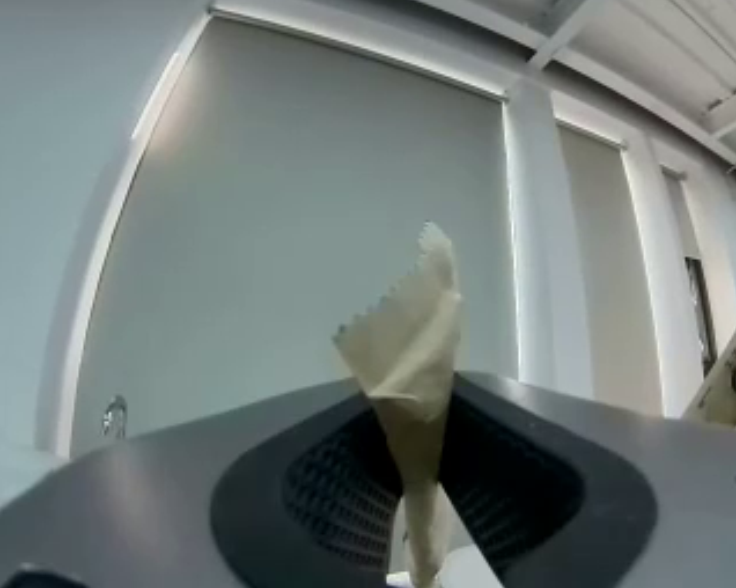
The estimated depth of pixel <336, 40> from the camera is 1.410 meters.
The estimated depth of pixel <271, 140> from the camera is 1.292 meters.
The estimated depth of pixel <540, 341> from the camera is 1.376 meters.
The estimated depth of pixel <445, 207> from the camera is 1.479 meters.
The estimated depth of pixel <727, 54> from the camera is 1.246 meters.
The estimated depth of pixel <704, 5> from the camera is 0.996 meters.
